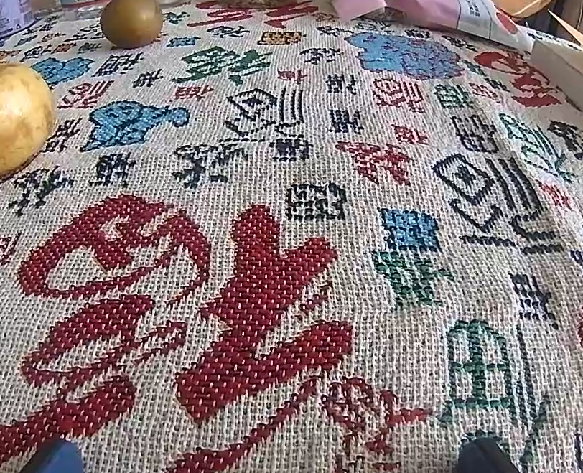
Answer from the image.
Out of pixel (274, 176) and pixel (576, 127), the one further from the camera is pixel (576, 127).
Measured point to point, pixel (398, 26) and pixel (21, 87) are 314 mm apart.
The camera is separated from pixel (322, 207) by 170 mm.
The distance between the lens and pixel (250, 234) is 159 mm.
Pixel (21, 87) lies at roughly 171 mm from the camera.
